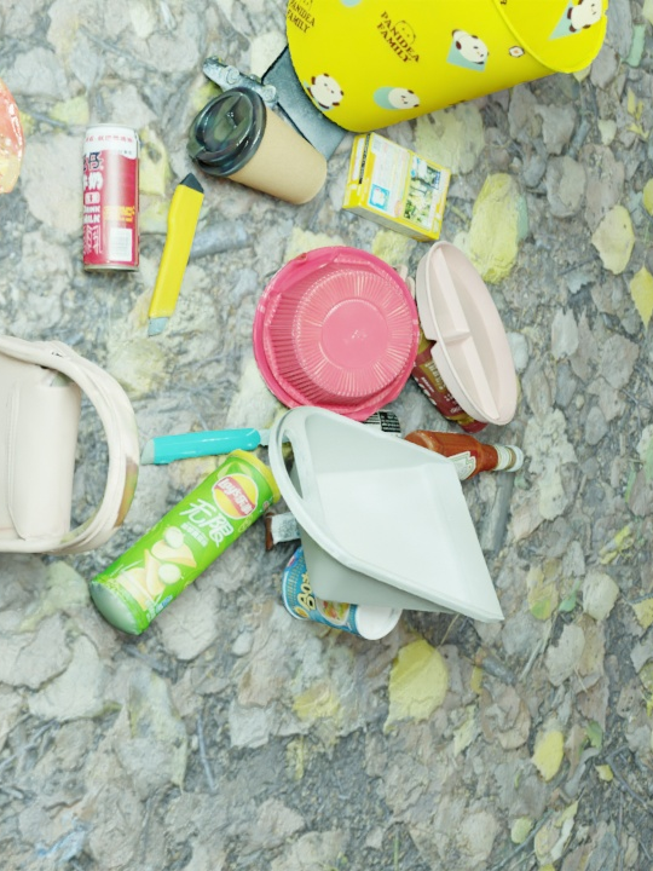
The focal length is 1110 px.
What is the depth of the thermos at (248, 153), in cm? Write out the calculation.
Edge pixels: (202, 108), (309, 201)
Actual span across the view ~ 14.4 cm
Apparent span = sqrt((309 - 202)**2 + (201 - 108)**2) = 142 px
Distance from the camera = focal length * actual span / apparent span = 1110 * 14.4 / 142 = 112.6 cm
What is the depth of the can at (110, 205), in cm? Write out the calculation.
Edge pixels: (110, 125), (110, 270)
Actual span across the view ~ 13.6 cm
Apparent span = 270 - 125 = 145 px
Distance from the camera = focal length * actual span / apparent span = 1110 * 13.6 / 145 = 104.1 cm
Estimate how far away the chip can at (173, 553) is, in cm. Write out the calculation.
Edge pixels: (104, 618), (264, 463)
Actual span across the view ~ 22.3 cm
Apparent span = sqrt((264 - 104)**2 + (618 - 463)**2) = 223 px
Distance from the camera = focal length * actual span / apparent span = 1110 * 22.3 / 223 = 111.0 cm
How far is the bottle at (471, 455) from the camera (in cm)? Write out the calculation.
Edge pixels: (404, 437), (524, 455)
Actual span across the view ~ 15.1 cm
Apparent span = sqrt((524 - 404)**2 + (455 - 437)**2) = 121 px
Distance from the camera = focal length * actual span / apparent span = 1110 * 15.1 / 121 = 138.5 cm
